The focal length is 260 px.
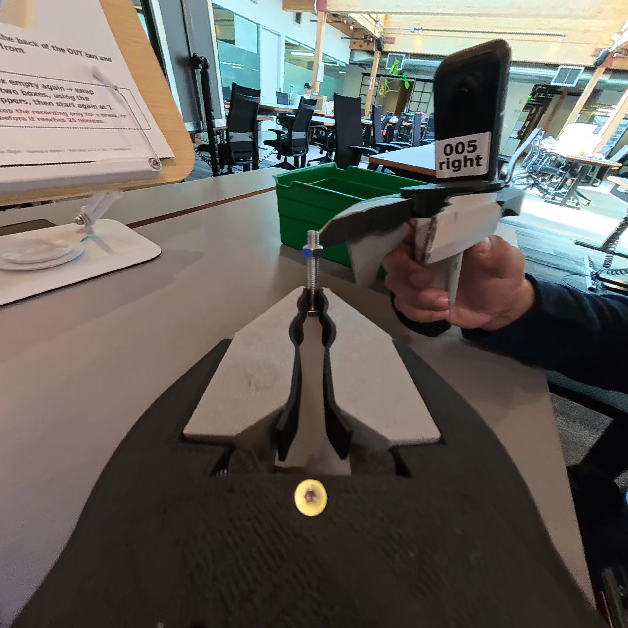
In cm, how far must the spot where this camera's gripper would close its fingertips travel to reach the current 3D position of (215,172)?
91.5

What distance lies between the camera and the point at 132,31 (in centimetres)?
28.7

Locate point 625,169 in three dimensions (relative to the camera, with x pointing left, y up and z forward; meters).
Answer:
(-5.326, 2.466, 4.500)

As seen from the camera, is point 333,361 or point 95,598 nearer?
point 95,598

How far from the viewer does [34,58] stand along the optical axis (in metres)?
0.224

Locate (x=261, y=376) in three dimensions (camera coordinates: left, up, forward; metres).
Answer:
(0.016, -0.019, 0.080)

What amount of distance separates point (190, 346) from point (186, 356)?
0.037ft

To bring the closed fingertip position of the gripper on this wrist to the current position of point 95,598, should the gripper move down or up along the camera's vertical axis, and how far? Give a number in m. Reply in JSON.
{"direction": "down", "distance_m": 0.056}

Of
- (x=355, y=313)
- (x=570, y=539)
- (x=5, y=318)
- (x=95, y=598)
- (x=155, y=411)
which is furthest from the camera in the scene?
(x=5, y=318)

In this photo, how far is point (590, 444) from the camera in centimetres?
106.7

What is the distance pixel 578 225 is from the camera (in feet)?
12.358

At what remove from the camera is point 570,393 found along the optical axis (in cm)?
35.1

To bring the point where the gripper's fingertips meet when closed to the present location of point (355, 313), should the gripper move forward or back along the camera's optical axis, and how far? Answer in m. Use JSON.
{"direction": "back", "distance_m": 0.043}

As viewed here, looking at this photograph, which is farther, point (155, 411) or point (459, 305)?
point (459, 305)

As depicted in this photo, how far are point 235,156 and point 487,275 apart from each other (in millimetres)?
3250

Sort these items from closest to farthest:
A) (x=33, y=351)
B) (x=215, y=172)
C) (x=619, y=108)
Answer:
(x=33, y=351), (x=215, y=172), (x=619, y=108)

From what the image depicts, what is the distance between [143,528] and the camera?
4.6cm

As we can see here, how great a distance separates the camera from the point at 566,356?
9.94 inches

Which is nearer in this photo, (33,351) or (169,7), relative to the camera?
(33,351)

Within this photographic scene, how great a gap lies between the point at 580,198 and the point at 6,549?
281.79 inches

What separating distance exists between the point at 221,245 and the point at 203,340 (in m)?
0.212

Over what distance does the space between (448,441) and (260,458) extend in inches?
1.93

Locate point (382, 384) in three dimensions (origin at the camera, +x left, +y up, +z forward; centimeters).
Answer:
(-2.0, -2.1, 7.8)

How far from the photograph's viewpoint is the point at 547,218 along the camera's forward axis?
3957mm

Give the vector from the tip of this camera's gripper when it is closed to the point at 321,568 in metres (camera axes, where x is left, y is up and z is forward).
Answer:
(-0.002, -0.055, -0.111)

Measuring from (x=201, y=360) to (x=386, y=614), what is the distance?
0.240 ft

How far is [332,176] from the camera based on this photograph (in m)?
0.528
